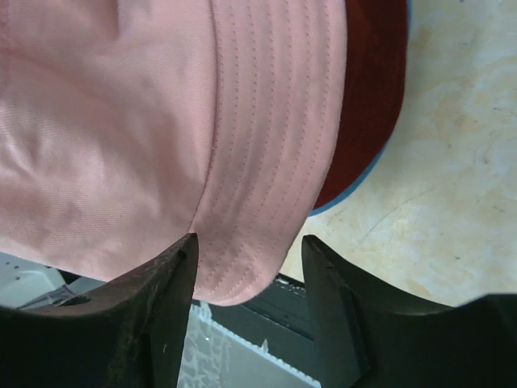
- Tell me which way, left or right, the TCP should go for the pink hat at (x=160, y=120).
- Left
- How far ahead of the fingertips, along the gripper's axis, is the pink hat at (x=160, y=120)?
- 4.6cm
